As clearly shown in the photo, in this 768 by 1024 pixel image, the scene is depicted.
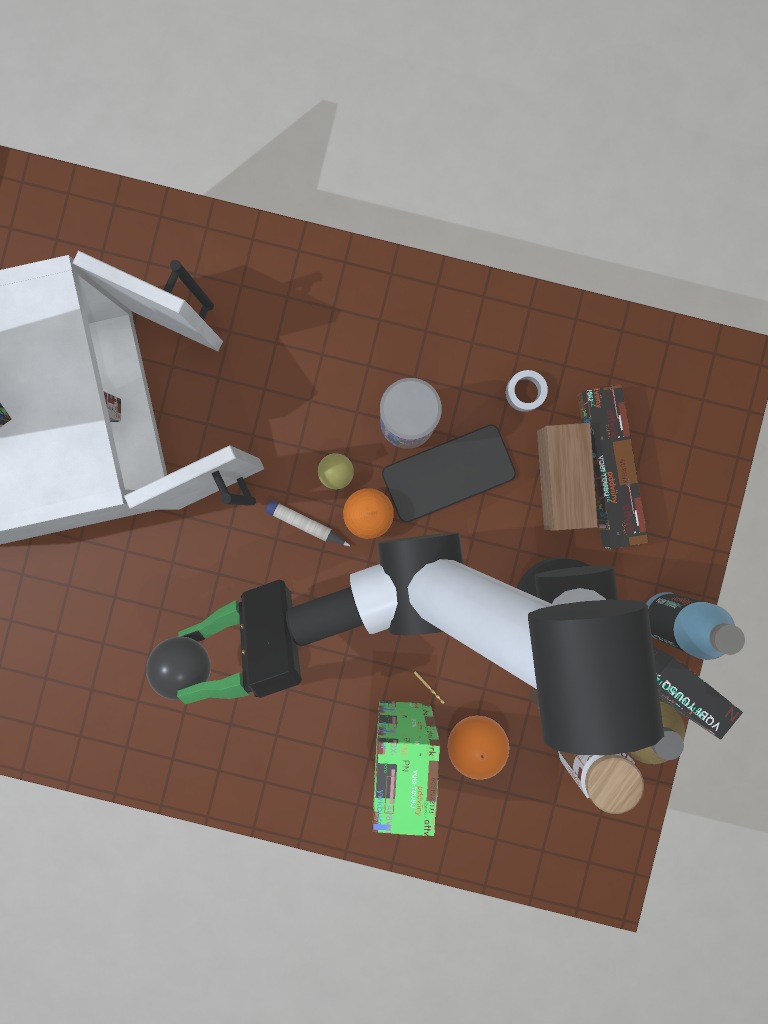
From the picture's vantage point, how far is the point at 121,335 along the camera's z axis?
916 mm

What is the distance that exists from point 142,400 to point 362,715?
0.47 m

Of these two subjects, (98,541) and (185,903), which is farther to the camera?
(185,903)

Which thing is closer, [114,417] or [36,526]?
[36,526]

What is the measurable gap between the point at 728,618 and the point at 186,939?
129.6 cm

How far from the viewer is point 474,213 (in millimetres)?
1538

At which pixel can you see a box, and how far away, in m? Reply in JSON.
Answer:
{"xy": [613, 468], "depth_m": 0.890}

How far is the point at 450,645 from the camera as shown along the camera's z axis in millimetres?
930

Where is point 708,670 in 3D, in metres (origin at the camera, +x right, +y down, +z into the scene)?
(0.654, 0.319, 1.535)

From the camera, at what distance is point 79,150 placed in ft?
5.05

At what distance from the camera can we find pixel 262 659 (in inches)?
30.40

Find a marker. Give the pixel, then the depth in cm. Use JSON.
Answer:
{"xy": [303, 523], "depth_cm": 91.4}

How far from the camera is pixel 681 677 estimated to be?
754 millimetres

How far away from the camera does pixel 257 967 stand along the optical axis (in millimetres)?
1534

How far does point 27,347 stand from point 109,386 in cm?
16.9

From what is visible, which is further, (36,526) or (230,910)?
(230,910)

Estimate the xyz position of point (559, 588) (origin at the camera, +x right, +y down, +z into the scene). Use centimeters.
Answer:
(18.5, 8.0, 80.2)

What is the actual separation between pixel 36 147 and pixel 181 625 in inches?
45.58

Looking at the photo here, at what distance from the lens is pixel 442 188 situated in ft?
5.05
